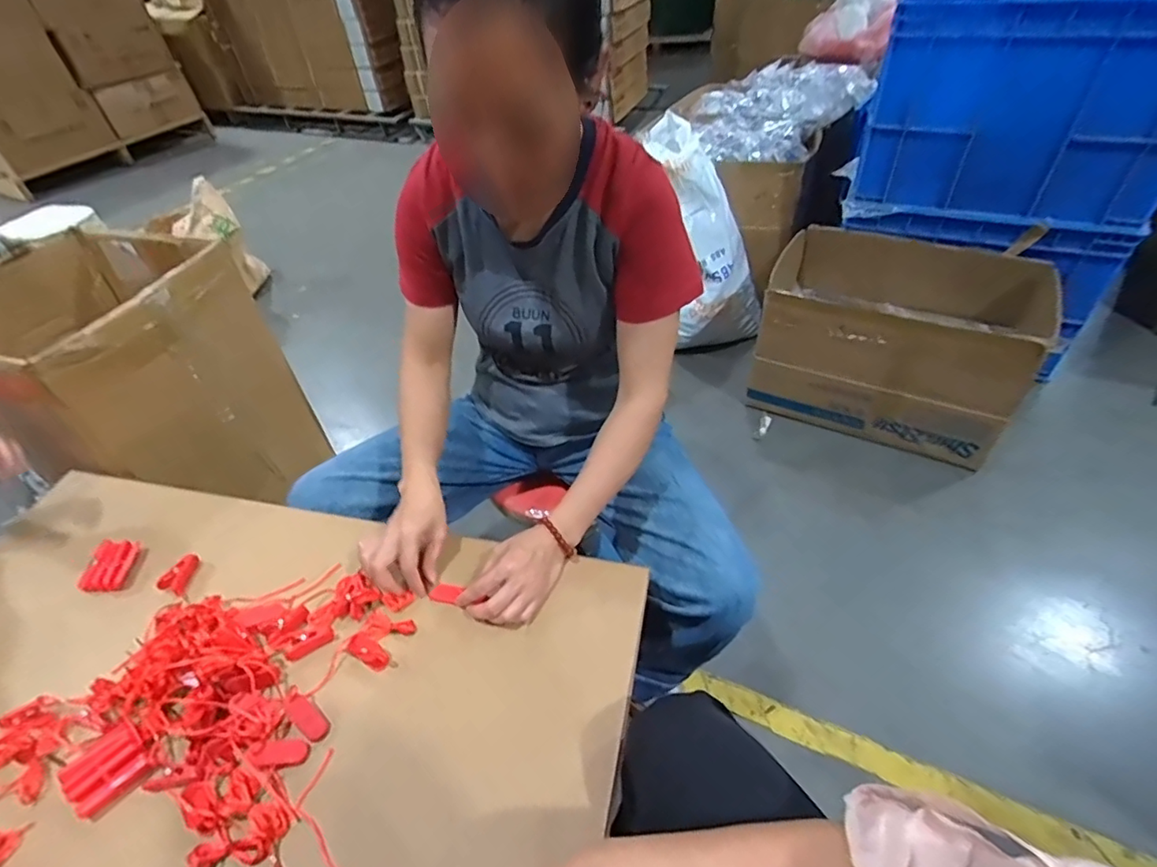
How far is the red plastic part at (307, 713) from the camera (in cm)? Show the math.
Opposite edges: (287, 695), (324, 738)
Real size ≈ 5.4 cm
Size in pixels = √((324 − 287)² + (738 − 695)²) = 57 px
Focal length ≈ 560 px
Depth = focal length × real size ÷ size in pixels = 560 × 5.4 ÷ 57 = 53.1 cm
